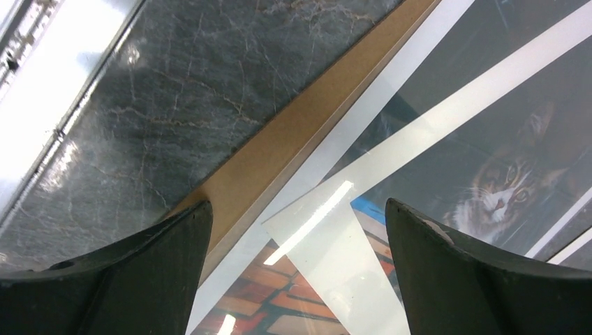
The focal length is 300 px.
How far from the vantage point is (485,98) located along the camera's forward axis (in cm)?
19.4

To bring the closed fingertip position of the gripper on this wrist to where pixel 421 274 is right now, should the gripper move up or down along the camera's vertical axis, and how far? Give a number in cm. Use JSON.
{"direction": "down", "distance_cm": 1.8}

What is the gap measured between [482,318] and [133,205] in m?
0.139

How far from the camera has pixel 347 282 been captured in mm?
220

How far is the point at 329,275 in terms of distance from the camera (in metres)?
0.209

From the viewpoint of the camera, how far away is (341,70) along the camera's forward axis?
0.148 m

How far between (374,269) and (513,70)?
16.5cm

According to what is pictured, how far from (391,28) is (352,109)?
0.043 metres

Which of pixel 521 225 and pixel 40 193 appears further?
pixel 521 225

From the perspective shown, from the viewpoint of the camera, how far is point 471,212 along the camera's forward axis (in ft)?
0.794

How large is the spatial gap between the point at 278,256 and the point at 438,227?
0.106 meters

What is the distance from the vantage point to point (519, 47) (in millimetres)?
186

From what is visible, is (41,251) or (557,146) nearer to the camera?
(41,251)

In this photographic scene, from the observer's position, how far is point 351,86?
0.503 ft

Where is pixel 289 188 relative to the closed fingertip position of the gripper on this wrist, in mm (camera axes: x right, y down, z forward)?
(-4, -8, 17)

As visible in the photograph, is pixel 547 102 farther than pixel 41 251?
Yes

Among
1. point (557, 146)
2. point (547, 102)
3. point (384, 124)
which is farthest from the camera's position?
point (557, 146)

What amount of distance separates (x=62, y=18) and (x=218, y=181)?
0.085m

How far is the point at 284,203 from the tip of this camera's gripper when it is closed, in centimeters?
2.1

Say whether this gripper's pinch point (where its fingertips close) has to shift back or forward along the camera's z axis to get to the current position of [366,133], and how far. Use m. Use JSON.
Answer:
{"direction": "forward", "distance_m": 0.020}

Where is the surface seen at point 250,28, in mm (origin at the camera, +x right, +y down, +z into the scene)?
(-21, -58, 125)

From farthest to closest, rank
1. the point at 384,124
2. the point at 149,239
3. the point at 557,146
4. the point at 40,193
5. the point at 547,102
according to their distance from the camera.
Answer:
the point at 557,146 > the point at 547,102 > the point at 384,124 > the point at 40,193 > the point at 149,239

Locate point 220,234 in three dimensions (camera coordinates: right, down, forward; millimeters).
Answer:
(-43, 36, 162)

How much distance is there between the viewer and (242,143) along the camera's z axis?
14.5cm

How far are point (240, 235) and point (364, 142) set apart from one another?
0.285 feet

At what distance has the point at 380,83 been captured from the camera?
0.159 metres

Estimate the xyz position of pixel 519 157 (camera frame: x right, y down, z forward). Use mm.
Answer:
(172, -9, 235)
